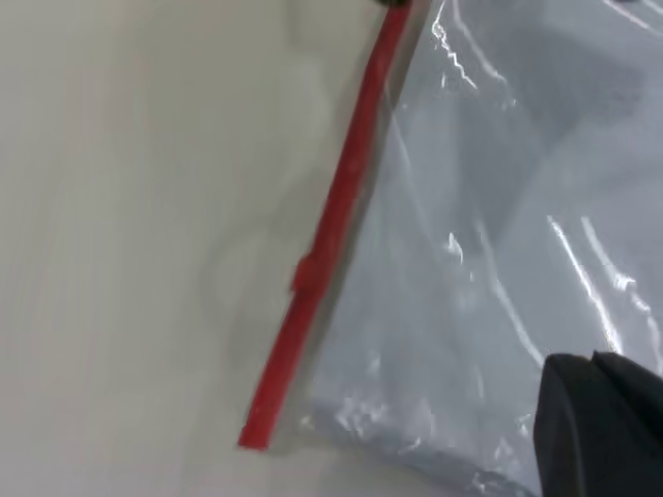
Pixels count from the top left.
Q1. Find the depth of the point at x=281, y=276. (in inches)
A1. That's 10.0 in.

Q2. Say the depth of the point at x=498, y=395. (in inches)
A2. The point at x=498, y=395 sits about 8.9 in away.

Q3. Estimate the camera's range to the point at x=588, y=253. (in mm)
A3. Close to 237 mm.

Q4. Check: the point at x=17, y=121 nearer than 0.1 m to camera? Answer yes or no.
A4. no

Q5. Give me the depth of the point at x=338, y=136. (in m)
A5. I'd estimate 0.269 m.

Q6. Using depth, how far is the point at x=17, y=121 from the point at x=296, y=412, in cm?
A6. I'd say 18.9 cm.

